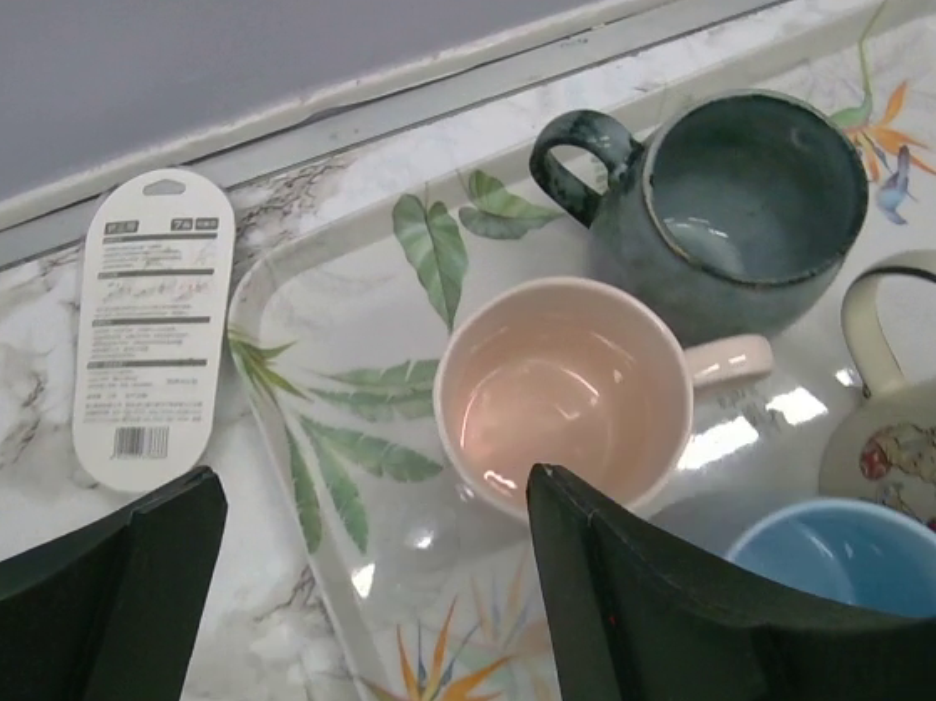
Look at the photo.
**Question:** Determine how far the end effector tips are from the white label tag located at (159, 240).
a) 16 cm
b) 24 cm
c) 36 cm
d) 54 cm
**Answer:** b)

**Question:** how far till the fingertips are even with the leaf-patterned tray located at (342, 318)
a) 35 cm
b) 4 cm
c) 16 cm
d) 8 cm
**Answer:** c)

**Question:** can u tell if the leaf-patterned tray is left or right of gripper
a) right
b) left
**Answer:** b)

